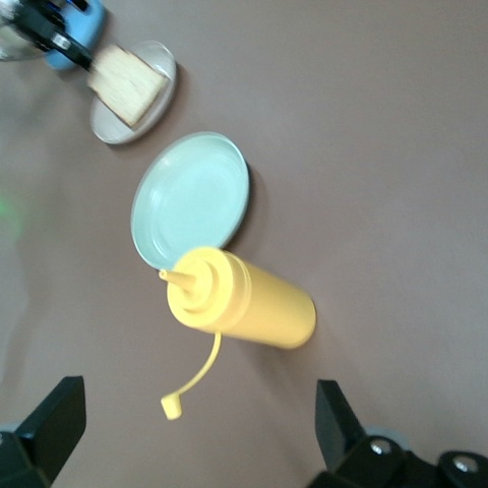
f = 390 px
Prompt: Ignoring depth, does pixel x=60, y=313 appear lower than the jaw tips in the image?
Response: No.

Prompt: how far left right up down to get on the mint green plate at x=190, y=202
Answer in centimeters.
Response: Left: 4.1cm, up: 7.4cm.

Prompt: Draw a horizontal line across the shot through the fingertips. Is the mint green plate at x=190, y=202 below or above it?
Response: Above.

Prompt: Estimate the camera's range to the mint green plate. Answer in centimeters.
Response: Approx. 54.8cm.

